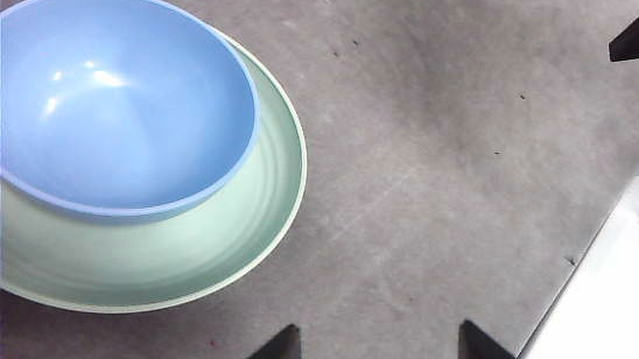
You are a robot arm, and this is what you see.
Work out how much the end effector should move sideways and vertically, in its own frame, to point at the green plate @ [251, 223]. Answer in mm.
left 75 mm and down 40 mm

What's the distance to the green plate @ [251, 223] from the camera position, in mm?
300 mm

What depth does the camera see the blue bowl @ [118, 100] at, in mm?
294 mm

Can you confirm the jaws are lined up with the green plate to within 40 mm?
no

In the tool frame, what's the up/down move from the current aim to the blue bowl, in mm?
up 25 mm

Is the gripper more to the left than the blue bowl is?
no

